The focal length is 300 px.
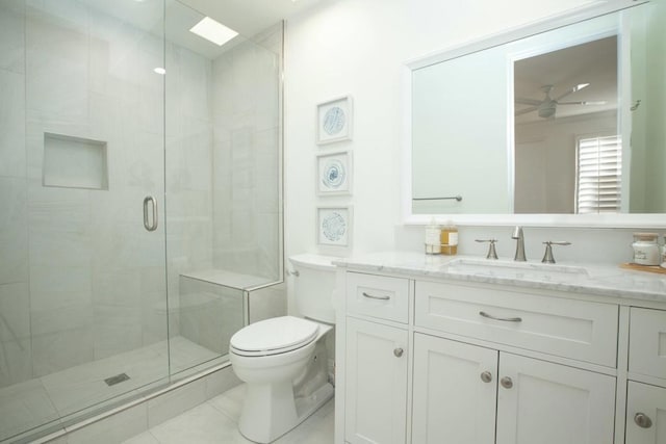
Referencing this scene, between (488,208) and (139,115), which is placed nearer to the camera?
(488,208)

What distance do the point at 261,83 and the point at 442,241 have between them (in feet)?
5.79

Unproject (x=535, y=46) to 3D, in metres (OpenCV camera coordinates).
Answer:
(0.86, -0.75, 1.26)

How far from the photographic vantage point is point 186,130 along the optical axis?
2143 mm

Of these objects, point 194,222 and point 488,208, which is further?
point 194,222

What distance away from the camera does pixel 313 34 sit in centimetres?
198

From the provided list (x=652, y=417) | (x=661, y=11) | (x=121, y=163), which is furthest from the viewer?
(x=121, y=163)

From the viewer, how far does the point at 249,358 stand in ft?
4.21

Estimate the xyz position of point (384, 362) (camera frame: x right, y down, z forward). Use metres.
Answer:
(0.19, 0.53, 1.12)

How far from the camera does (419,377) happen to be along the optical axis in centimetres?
104

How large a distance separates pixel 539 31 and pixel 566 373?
129 centimetres

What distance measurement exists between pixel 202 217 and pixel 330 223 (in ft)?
3.34

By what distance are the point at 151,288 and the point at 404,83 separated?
2.07 metres

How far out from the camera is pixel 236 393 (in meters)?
1.78

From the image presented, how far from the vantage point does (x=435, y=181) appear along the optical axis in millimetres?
1530

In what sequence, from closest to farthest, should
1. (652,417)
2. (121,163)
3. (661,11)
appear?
(652,417) → (661,11) → (121,163)

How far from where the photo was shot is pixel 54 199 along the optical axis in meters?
1.69

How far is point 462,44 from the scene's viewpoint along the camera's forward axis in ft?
4.57

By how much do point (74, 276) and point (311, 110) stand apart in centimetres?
177

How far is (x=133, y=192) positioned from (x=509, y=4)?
230cm

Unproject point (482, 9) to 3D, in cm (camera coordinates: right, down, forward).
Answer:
(68, -97, 136)

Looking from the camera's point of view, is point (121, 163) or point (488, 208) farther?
point (121, 163)

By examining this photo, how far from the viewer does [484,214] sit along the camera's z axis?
1.37 meters
